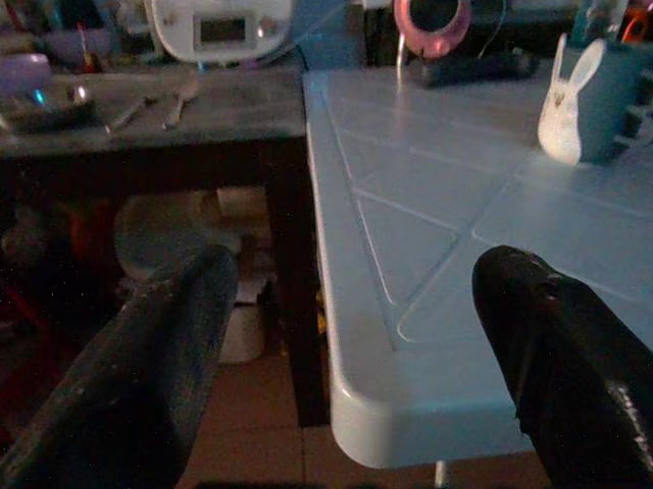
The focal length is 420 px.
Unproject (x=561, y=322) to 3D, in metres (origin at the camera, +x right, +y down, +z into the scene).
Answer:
(0.038, 0.013, 0.068)

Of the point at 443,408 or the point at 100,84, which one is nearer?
the point at 443,408

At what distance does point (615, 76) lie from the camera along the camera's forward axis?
1.013ft

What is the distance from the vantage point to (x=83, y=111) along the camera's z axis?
1.778 ft

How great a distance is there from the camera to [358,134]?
46.0 centimetres

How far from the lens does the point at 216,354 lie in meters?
0.090

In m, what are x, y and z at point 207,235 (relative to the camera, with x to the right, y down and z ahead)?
(-0.291, -0.020, 0.999)

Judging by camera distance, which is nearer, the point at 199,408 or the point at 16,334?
the point at 199,408

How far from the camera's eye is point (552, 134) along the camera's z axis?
362 millimetres

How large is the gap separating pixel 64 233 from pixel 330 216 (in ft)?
3.069

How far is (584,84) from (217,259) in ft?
1.142

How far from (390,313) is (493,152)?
0.825ft

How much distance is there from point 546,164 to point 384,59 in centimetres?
71.0

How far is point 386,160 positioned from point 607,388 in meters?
0.347

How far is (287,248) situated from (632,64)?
0.459 metres

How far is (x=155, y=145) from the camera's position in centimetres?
50.7

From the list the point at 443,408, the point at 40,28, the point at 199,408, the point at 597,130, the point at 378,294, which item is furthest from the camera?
the point at 40,28

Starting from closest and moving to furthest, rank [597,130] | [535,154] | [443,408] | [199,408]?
1. [199,408]
2. [443,408]
3. [597,130]
4. [535,154]

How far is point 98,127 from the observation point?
525 mm

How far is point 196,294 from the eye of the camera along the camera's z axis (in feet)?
0.251

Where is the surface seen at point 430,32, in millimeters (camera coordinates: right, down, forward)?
(175, -368, 720)

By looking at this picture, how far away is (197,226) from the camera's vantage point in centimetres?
100.8

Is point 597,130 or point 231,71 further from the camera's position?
point 231,71
